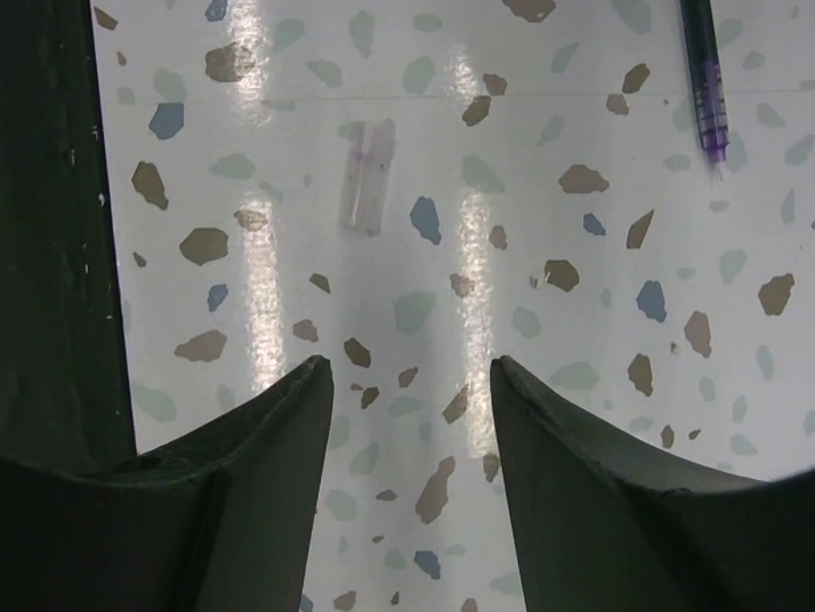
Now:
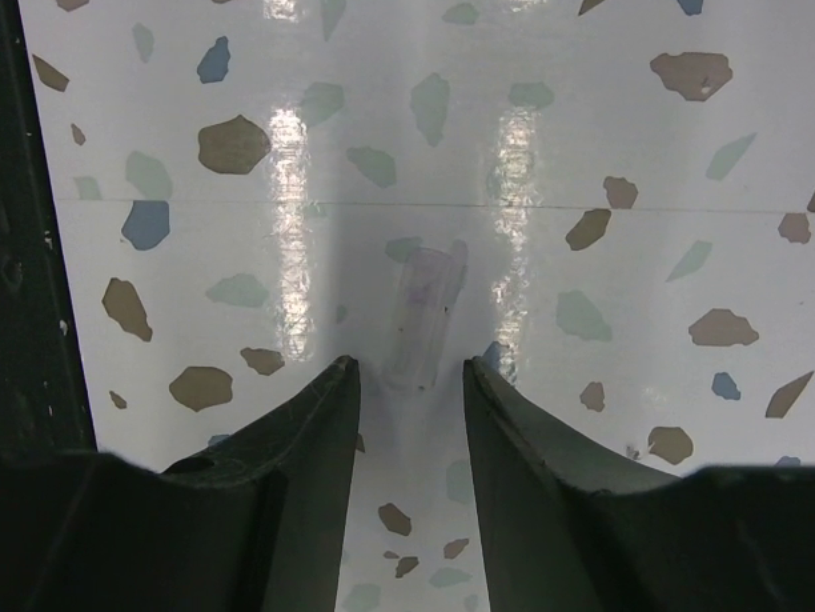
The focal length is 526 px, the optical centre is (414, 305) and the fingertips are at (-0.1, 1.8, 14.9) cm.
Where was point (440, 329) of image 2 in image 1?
[381, 187]
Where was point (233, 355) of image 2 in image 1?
[229, 217]
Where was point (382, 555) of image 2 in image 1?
[350, 387]
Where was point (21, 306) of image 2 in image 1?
[71, 183]
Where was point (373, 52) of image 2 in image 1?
out of view
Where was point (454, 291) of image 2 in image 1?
[388, 159]
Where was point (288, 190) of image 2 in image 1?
[268, 92]
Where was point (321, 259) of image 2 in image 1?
[293, 140]
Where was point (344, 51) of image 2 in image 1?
out of view
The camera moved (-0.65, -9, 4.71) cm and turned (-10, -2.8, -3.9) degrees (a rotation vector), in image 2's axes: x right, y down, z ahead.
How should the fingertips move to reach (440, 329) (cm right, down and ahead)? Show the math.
Same point in image 1: (381, 187)
Lens distortion: small
Corrected for the turn = (381, 187) rotated by (10, 2.8, 3.9) degrees = (417, 85)
Parallax in y = 85 - 329 = -244 px
Pixels from centre = 85 - 305 = -220 px
Depth = (focal length * move down - pixels from centre * move ahead) / parallax = (526 * (-9) - (-220) * 4.71) / (-244) = (-4734 - (-1036.2)) / (-244) = -3697.8 / (-244) = 15.2 cm
Right of the camera = (x - centre x) * depth / focal length = (440 - 414) * 15.2 / 526 = 0.8 cm
Down from the camera = (y - centre y) * depth / focal length = (329 - 305) * 15.2 / 526 = 0.7 cm
Offset = (right, down, depth) - fingertips = (0.8, 0.7, 15.2) - (-0.1, 1.8, 14.9) = (0.9, -1.1, 0.3) cm
If I closed now, would that point be between the fingertips? maybe
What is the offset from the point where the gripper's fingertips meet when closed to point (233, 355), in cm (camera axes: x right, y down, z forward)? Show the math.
Same point in image 1: (229, 217)
Lens distortion: small
Corrected for the turn = (229, 217) rotated by (10, 2.8, 3.9) degrees = (259, 109)
Parallax in y = 109 - 355 = -246 px
Pixels from centre = 109 - 305 = -196 px
Depth = (focal length * move down - pixels from centre * move ahead) / parallax = (526 * (-9) - (-196) * 4.71) / (-246) = (-4734 - (-923.16)) / (-246) = -3810.84 / (-246) = 15.5 cm
Right of the camera = (x - centre x) * depth / focal length = (233 - 414) * 15.5 / 526 = -5.3 cm
Down from the camera = (y - centre y) * depth / focal length = (355 - 305) * 15.5 / 526 = 1.5 cm
Offset = (right, down, depth) - fingertips = (-5.3, 1.5, 15.5) - (-0.1, 1.8, 14.9) = (-5.2, -0.3, 0.6) cm
If I closed now, would that point be between the fingertips? no
